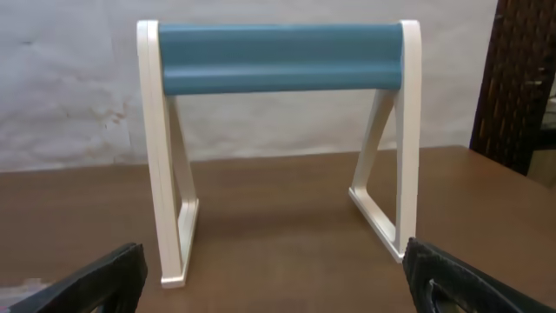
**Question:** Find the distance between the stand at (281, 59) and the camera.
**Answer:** Depth: 12.0 in.

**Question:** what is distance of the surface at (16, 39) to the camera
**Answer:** 20.0 in or so.

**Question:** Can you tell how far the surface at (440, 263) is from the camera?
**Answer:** Maybe 3.3 in.

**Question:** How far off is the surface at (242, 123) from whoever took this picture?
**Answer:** Looks like 24.4 in.

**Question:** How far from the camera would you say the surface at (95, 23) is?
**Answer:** I'd say 20.3 in.

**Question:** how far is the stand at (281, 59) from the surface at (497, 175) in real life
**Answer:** I get 20.8 in.

